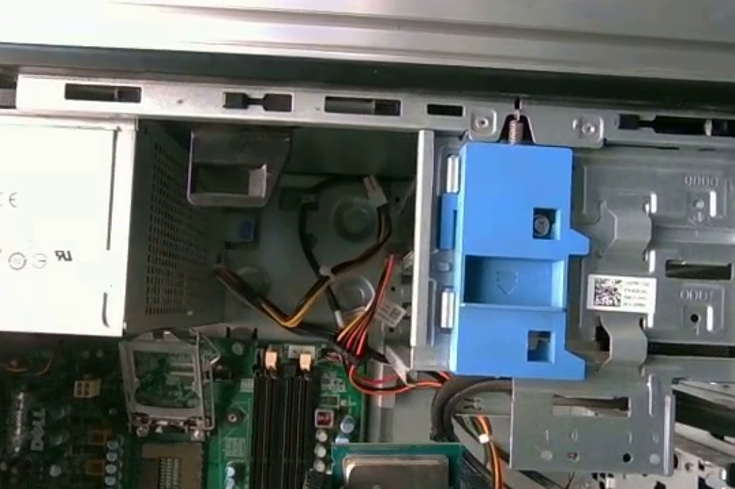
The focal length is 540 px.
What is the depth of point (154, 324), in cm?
22.6
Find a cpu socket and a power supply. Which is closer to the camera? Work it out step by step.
Cpu socket: at (168, 390), depth: about 33.3 cm
Power supply: at (21, 229), depth: about 19.6 cm
Compare the depths: 19.6 < 33.3
Closer to the camera: power supply
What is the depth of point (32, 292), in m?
0.196
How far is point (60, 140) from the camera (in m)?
0.196
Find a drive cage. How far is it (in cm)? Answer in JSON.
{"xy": [662, 367], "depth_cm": 19.6}
